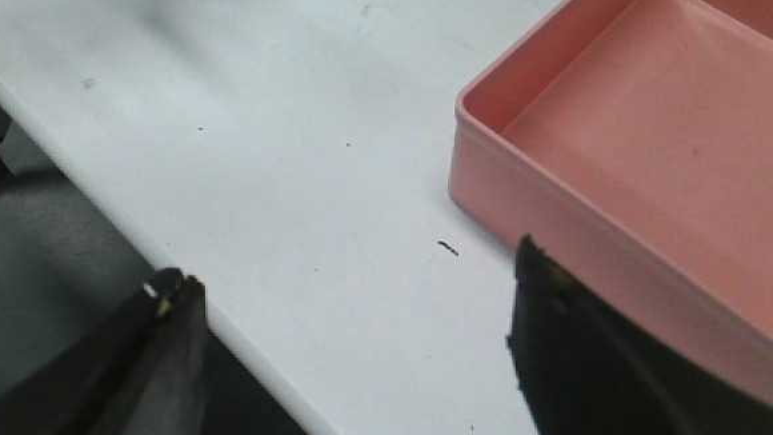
Query: Is the pink bin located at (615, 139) rightward of where the gripper currently is?
Result: yes
Query: how far till the fingertips are even with the pink bin
I need it in centimetres.
Result: Looks like 34.7 cm.
